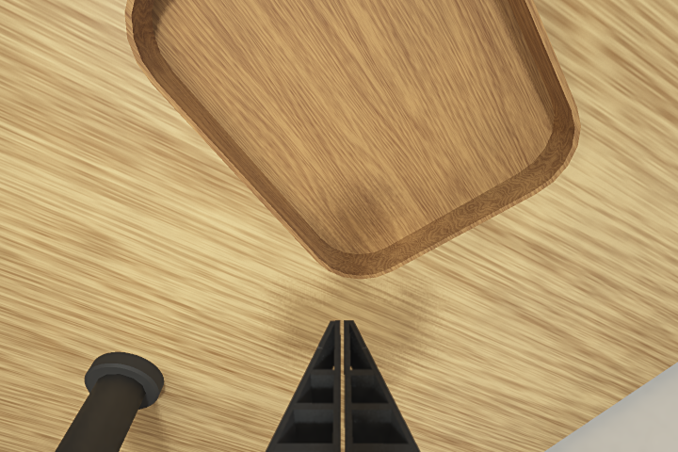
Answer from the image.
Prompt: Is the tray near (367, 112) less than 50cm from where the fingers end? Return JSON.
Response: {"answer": true}

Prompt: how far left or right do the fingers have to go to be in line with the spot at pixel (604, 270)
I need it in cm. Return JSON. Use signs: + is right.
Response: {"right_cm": 27.3}

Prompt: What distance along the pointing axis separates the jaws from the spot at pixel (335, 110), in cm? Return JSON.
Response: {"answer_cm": 24.1}

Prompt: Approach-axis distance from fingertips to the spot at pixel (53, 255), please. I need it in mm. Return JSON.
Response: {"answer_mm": 245}

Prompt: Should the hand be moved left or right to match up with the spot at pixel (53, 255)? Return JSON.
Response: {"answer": "left"}

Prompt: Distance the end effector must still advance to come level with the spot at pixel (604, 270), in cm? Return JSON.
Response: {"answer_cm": 24.4}

